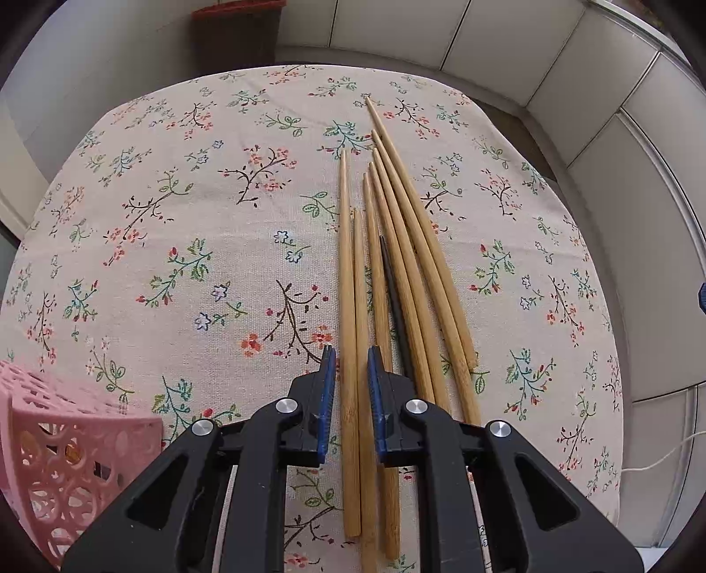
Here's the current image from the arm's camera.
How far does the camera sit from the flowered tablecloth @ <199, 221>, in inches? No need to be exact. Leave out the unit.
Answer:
6
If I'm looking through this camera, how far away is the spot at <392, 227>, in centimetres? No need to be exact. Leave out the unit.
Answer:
16
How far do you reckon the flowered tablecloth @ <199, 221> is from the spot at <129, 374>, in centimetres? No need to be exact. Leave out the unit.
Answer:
10
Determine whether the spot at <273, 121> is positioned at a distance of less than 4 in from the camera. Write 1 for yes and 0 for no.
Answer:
0
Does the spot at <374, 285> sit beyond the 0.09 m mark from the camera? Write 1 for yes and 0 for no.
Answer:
1
